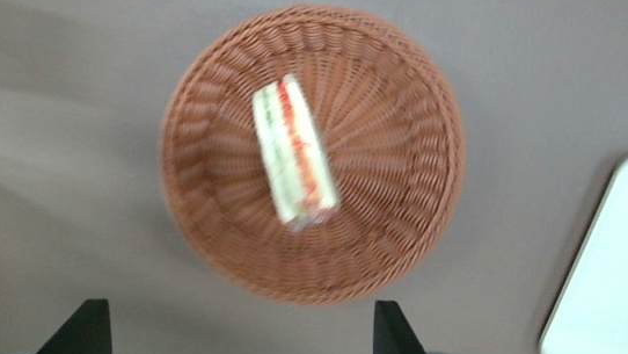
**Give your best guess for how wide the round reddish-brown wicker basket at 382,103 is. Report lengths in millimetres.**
287 millimetres

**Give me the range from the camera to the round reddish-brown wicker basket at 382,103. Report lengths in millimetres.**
460 millimetres

